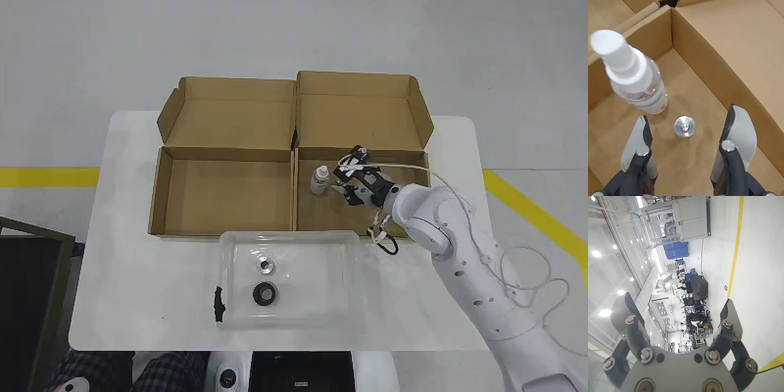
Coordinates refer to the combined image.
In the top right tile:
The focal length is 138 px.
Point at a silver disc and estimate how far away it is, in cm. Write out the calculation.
Pixel: (685, 126)
Edge pixels: (673, 126), (695, 126)
Size in the image = 695 − 673 = 22 px
Real size ≈ 3.1 cm
Distance = focal length × real size ÷ size in the image = 138 × 3.1 ÷ 22 = 19.4 cm
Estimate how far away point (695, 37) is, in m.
0.155
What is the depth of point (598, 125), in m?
0.192
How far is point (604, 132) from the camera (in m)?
0.191
